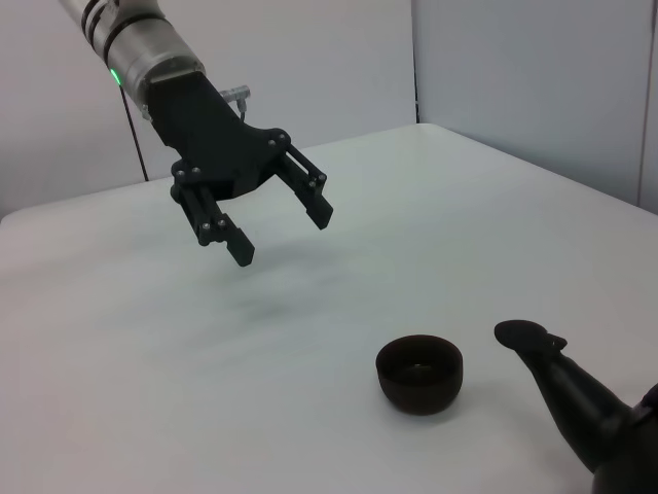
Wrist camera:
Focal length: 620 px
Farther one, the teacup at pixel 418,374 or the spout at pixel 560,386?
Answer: teacup
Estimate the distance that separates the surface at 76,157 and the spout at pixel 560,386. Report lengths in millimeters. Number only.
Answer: 678
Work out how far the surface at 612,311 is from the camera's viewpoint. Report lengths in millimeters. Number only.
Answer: 443
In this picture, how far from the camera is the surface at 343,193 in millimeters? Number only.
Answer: 708
